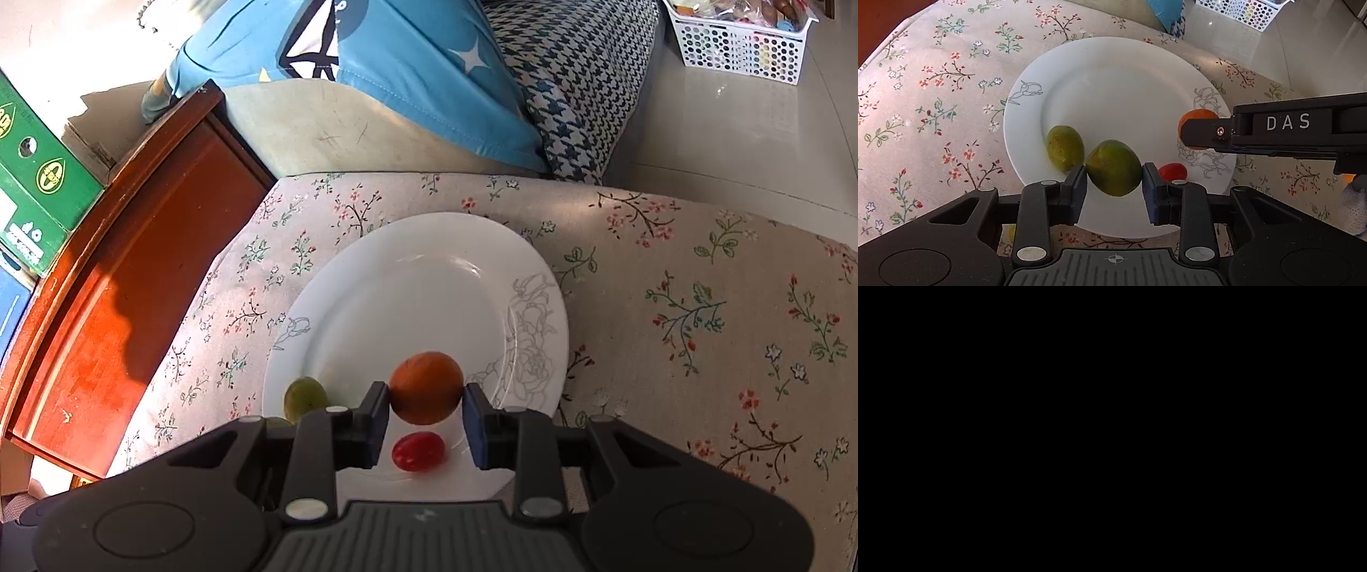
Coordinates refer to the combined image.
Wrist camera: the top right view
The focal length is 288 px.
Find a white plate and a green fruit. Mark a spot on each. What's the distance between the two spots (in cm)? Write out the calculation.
White plate: pixel (1116, 74), depth: about 28.6 cm
Green fruit: pixel (1065, 148), depth: about 20.1 cm
Gap across the image: about 7.0 cm
Depth gap = 28.6 - 20.1 = 8.5 cm
Straight-line distance = sqrt(gap across the image^2 + depth gap^2) = sqrt(7.0^2 + 8.5^2) = 11.0 cm
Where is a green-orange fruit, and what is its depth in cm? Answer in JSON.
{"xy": [1115, 168], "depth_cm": 14.3}
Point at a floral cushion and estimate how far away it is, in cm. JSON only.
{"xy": [924, 85], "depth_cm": 24.0}
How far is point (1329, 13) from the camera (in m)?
1.86
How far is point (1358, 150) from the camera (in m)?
0.07
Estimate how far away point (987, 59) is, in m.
0.27
